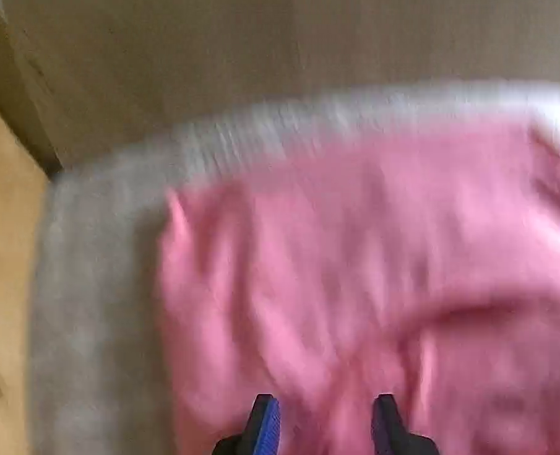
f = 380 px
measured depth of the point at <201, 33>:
23 centimeters.
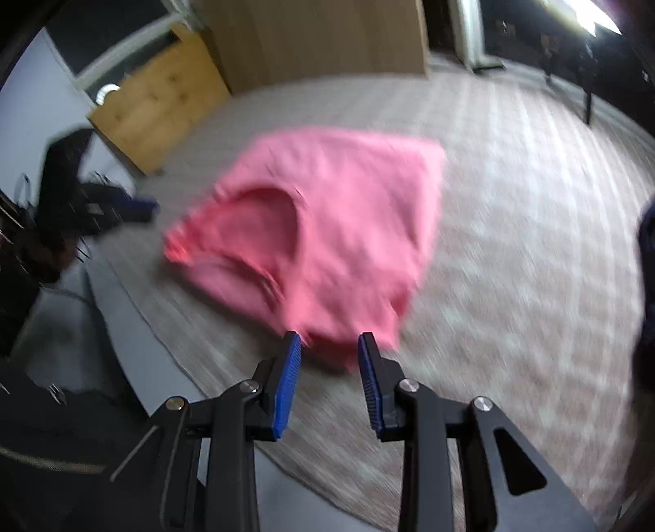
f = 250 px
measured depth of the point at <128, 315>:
27 centimeters.
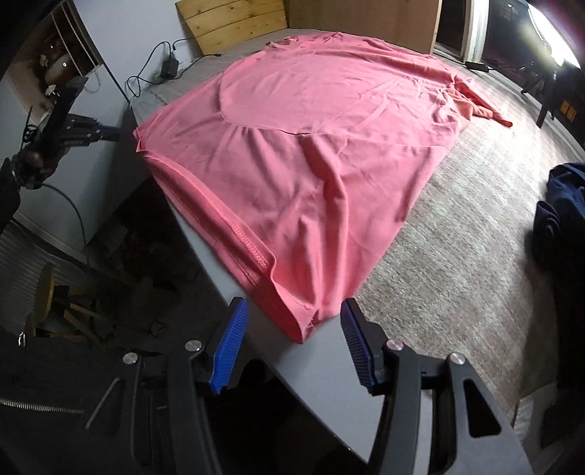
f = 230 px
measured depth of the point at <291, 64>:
32 centimeters.
